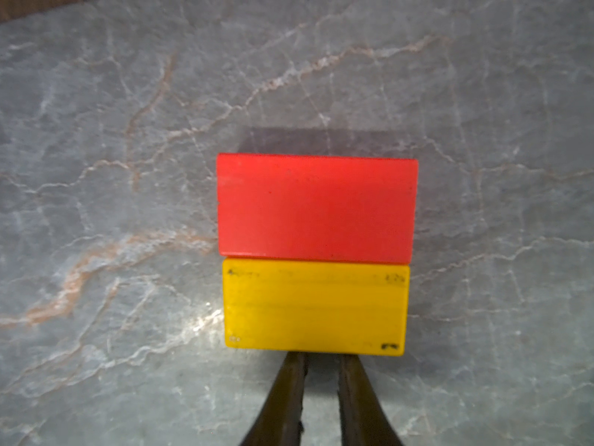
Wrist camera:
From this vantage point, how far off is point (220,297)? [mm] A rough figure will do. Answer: ~98 millimetres
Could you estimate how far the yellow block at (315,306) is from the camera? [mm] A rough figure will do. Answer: ~77 millimetres
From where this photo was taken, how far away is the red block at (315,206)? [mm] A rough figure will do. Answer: ~72 millimetres
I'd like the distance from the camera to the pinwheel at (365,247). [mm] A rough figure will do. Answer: ~72 millimetres
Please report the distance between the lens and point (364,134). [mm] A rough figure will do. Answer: ~84 millimetres
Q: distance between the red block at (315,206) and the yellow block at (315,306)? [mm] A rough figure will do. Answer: ~29 millimetres
